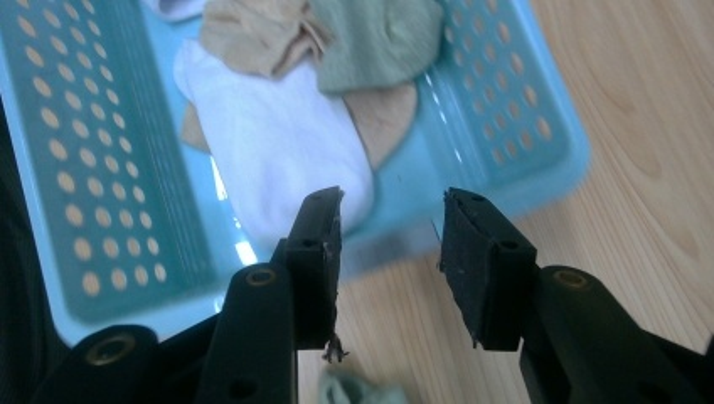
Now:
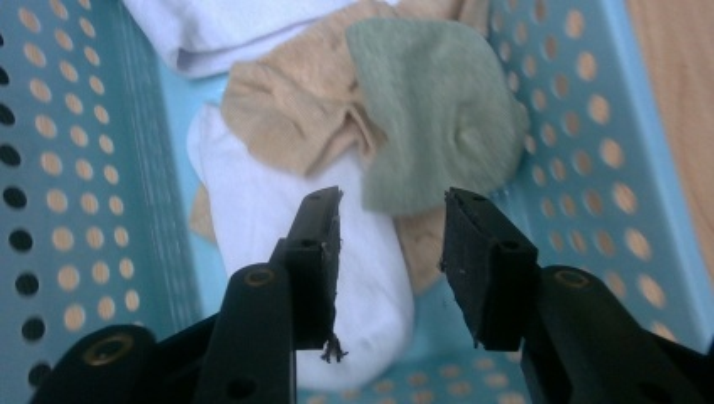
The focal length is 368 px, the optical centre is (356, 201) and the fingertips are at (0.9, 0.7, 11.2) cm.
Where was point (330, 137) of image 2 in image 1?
[289, 43]
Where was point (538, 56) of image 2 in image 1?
out of view
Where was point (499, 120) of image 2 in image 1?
[416, 7]
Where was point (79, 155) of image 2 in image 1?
[91, 93]
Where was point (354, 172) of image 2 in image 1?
[312, 74]
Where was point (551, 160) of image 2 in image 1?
[464, 39]
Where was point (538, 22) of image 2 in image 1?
out of view
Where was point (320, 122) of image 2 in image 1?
[280, 33]
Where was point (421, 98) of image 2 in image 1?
[356, 2]
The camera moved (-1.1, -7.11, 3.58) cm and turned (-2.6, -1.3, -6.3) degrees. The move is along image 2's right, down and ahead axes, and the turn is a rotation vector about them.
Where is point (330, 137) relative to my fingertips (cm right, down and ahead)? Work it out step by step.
Match in image 1: (289, 43)
Lens distortion: small
Corrected for the turn = (289, 43) rotated by (2.6, 1.3, 6.3) degrees = (315, 17)
Parallax in y = 17 − 137 = -120 px
Pixels from centre = 17 − 201 = -184 px
Depth = (focal length × move down − pixels from centre × move ahead) / parallax = (368 × (-7.11) − (-184) × 3.58) / (-120) = (-2616.48 − (-658.72)) / (-120) = -1957.76 / (-120) = 16.3 cm
Right of the camera = (x − centre x) × depth / focal length = (330 − 356) × 16.3 / 368 = -1.2 cm
Down from the camera = (y − centre y) × depth / focal length = (137 − 201) × 16.3 / 368 = -2.8 cm
From the fingertips = (right, down, depth) − fingertips = (-1.2, -2.8, 16.3) − (0.9, 0.7, 11.2) = (-2.1, -3.5, 5.1) cm
Is that point where the fingertips would close? no
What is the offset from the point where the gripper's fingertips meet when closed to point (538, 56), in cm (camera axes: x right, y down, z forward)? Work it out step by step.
Match in image 1: out of view, so can't triangulate
Estimated depth ≈ 14.4 cm
Right of the camera = (x − centre x) × depth / focal length = (538 − 356) × 14.4 / 368 = 7.1 cm
Down from the camera = (y − centre y) × depth / focal length = (56 − 201) × 14.4 / 368 = -5.7 cm
From the fingertips = (right, down, depth) − fingertips = (7.1, -5.7, 14.4) − (0.9, 0.7, 11.2) = (6.2, -6.4, 3.2) cm
Is that point where the fingertips would close? no
